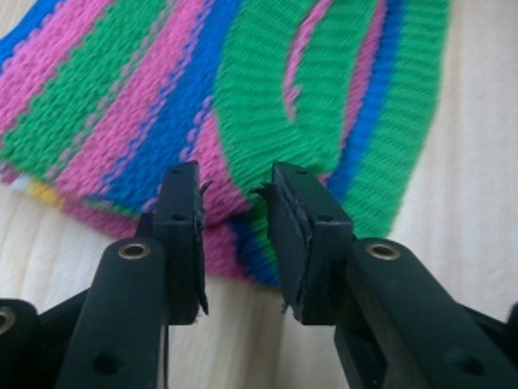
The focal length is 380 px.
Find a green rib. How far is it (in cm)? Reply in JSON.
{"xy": [49, 126], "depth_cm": 11.2}
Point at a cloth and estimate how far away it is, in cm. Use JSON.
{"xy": [136, 83], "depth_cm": 12.1}
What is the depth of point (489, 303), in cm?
10.4
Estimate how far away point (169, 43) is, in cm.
12.8
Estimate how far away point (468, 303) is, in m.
0.105
